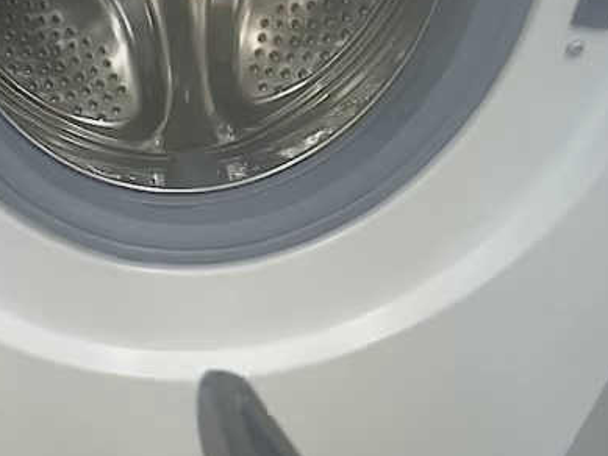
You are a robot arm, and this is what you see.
From the camera's point of view, is point 439,119 or point 507,419 farther away? Reply in plain English. Answer: Point 507,419 is further away.
Estimate depth: point 122,225. A rough figure will do. Reply in plain English. Answer: 468 millimetres from the camera.
How far back from the lens is point 249,264? A rough figure will do. Reply in plain English. Answer: It's roughly 503 millimetres from the lens.
